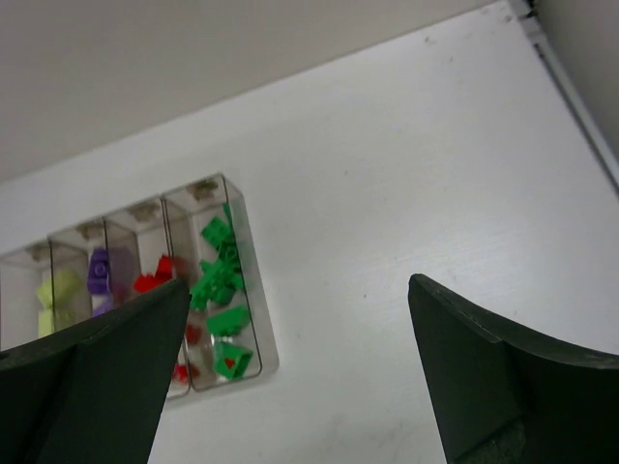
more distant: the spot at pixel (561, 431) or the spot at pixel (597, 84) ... the spot at pixel (597, 84)
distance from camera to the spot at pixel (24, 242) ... 55.7 cm
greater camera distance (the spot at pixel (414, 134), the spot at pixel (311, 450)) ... the spot at pixel (414, 134)
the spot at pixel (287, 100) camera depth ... 52.6 cm
